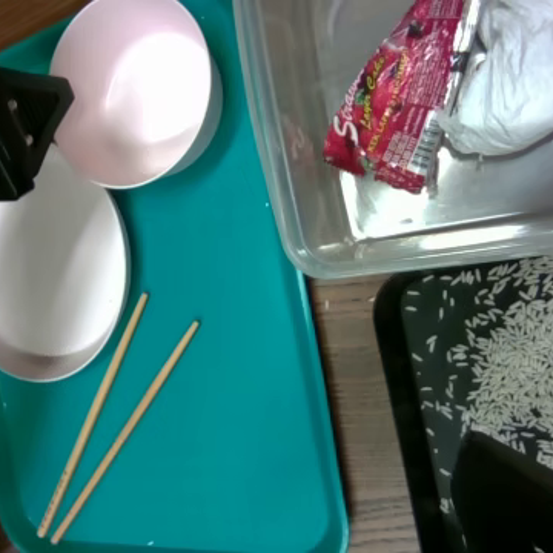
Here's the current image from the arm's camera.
On which side, left or right, of the fingers is the white plate at (37, 283)?
left

how far ahead of the gripper tips is the white plate at (37, 283) along its axis
(Unit: metres) A rough figure will do. Number only.
0.30

How far apart are the fingertips and the white tissue at (529, 86) (metres)? A rough figure will do. Number only.
0.23

Forward distance along the gripper's pointing direction, fingertips to the red wrapper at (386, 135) (metres)? A rough figure will do. Number only.
0.20

Test item: indicate whether the red wrapper is located left or right of the gripper.
right

vertical distance from gripper axis to the red wrapper (end-effector frame) (metres)? A rough figure will do. Number only. Use signs: + is down.
-0.03

